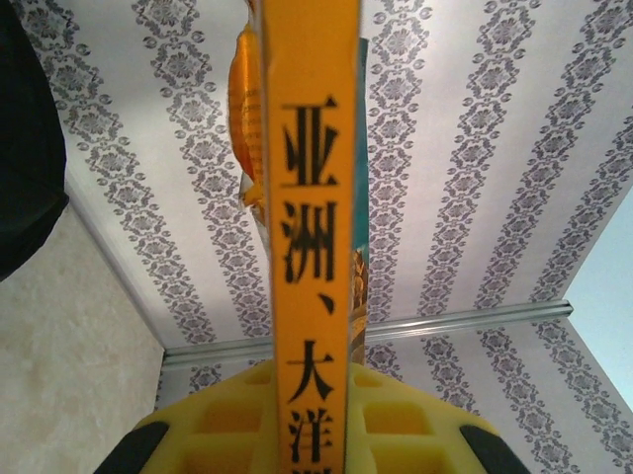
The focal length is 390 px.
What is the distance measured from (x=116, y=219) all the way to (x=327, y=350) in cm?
64.9

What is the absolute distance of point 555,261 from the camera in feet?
2.708

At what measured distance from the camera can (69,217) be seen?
547 millimetres

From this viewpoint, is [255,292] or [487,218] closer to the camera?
[487,218]

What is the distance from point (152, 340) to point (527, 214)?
76.5cm

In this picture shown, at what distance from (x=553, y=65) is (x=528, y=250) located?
39.2cm

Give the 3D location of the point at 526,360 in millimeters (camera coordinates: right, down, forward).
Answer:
(478, 267, 850)

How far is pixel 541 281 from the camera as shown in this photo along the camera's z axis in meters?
0.874

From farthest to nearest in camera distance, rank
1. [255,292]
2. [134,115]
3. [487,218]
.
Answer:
[255,292], [487,218], [134,115]

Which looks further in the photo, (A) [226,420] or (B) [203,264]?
(B) [203,264]

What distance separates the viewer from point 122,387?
0.635m

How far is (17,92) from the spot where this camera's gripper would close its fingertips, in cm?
39.9

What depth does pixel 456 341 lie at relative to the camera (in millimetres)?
896

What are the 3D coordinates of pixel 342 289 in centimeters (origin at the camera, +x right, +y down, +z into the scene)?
(0.4, 0.6, 5.0)

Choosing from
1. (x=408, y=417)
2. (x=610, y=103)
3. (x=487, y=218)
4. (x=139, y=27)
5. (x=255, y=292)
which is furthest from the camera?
(x=255, y=292)

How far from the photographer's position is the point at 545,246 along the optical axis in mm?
786

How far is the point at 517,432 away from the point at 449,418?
0.862 metres

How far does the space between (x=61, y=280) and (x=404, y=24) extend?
54.3cm

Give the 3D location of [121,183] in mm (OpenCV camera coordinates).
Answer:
(-279, -85, 572)

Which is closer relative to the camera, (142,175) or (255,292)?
(142,175)

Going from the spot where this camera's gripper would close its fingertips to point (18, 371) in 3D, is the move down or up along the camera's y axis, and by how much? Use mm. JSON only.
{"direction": "down", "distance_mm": 108}

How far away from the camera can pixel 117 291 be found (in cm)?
65.9

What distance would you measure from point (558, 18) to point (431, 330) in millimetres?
654

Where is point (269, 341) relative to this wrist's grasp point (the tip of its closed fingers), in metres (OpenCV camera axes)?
(-0.095, 0.200, 0.810)

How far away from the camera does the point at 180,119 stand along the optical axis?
515mm

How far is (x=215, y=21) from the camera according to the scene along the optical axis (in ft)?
1.433

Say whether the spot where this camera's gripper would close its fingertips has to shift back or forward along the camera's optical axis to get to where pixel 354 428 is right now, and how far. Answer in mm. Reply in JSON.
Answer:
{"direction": "back", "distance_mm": 30}
